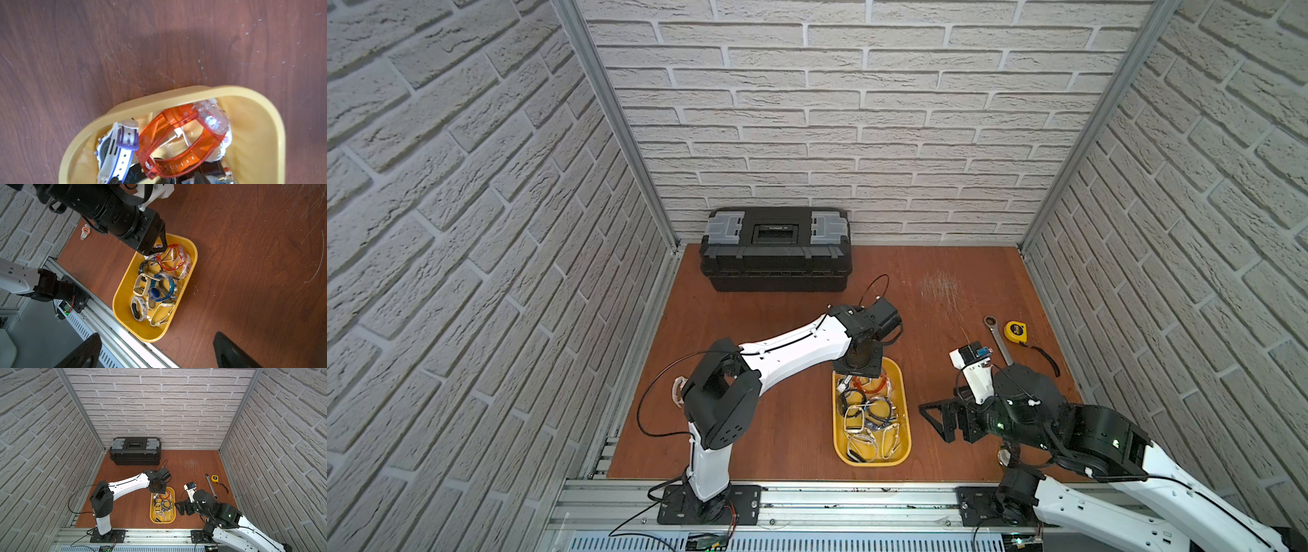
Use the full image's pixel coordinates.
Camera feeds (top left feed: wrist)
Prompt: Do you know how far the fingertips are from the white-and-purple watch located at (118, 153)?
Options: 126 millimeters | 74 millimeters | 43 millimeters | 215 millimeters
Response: 43 millimeters

